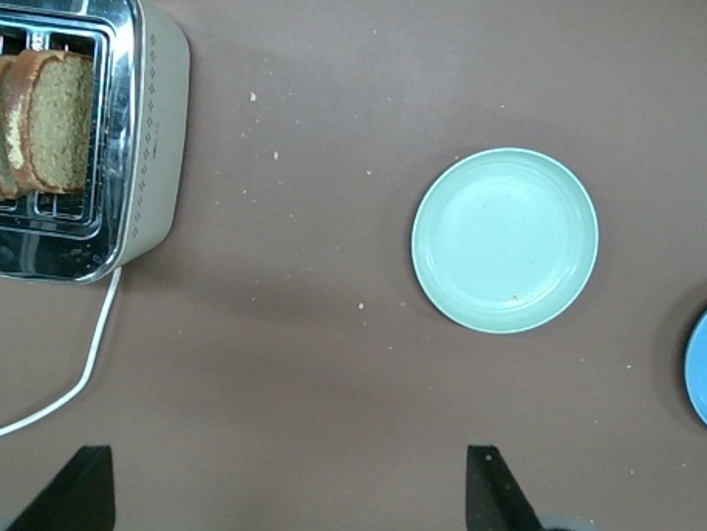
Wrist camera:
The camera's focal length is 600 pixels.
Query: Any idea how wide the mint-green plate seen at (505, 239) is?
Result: about 19.8 centimeters
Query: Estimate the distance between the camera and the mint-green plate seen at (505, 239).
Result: about 64.5 centimeters
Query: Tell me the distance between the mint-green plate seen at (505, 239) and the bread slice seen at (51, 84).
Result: about 45.9 centimeters
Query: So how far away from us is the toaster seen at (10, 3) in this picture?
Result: about 44.0 centimeters
